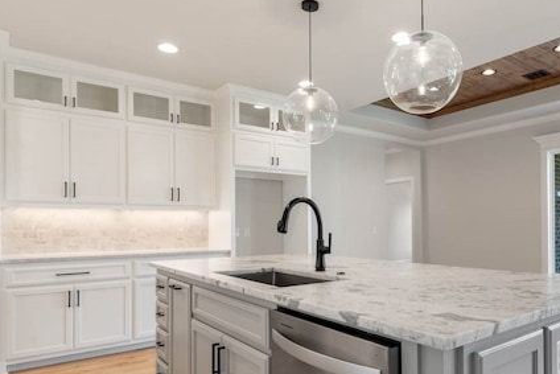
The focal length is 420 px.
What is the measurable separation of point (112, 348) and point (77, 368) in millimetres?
356

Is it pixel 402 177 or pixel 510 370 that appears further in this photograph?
pixel 402 177

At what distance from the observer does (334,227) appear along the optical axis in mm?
6014

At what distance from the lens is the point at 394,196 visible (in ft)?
28.6

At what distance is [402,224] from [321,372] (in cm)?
781

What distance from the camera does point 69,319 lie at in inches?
146

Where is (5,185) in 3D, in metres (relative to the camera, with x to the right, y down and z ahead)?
(-2.24, 0.01, 3.84)

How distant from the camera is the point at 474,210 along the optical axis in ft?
19.7

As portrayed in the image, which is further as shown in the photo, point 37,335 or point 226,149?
point 226,149

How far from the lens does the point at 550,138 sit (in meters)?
5.11

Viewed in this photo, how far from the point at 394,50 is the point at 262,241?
3.78 meters

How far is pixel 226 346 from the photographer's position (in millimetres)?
1852

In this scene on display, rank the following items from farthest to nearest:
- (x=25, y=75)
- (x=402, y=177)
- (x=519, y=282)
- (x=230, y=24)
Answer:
(x=402, y=177) > (x=25, y=75) > (x=230, y=24) > (x=519, y=282)

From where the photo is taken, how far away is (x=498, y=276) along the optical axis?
68.6 inches

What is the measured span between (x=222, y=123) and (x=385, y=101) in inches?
89.6

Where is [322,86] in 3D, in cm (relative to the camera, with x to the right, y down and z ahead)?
(48, -105, 453)

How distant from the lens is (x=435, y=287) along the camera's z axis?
1515 mm

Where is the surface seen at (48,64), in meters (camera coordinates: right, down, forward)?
(-2.00, -1.06, 4.11)

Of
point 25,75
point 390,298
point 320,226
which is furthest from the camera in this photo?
point 25,75

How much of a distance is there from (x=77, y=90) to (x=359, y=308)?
3.87 meters

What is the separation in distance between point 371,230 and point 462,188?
156cm

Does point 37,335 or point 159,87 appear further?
point 159,87

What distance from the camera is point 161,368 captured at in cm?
274
